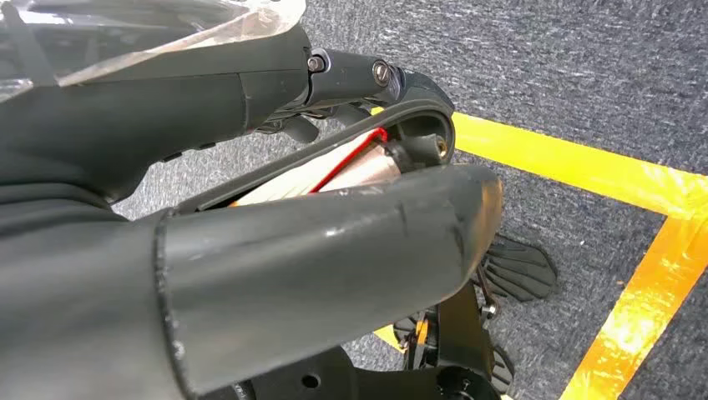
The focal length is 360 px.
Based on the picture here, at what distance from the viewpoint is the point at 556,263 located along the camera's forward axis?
592 mm
